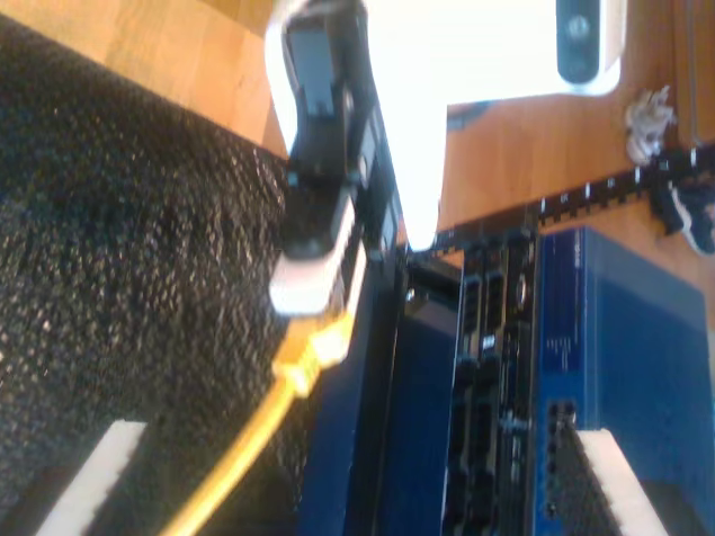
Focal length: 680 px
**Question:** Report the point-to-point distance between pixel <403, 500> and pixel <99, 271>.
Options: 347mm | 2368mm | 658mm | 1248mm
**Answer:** 347mm

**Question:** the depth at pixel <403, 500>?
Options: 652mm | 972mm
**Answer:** 652mm

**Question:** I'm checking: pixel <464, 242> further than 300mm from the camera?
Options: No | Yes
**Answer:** Yes

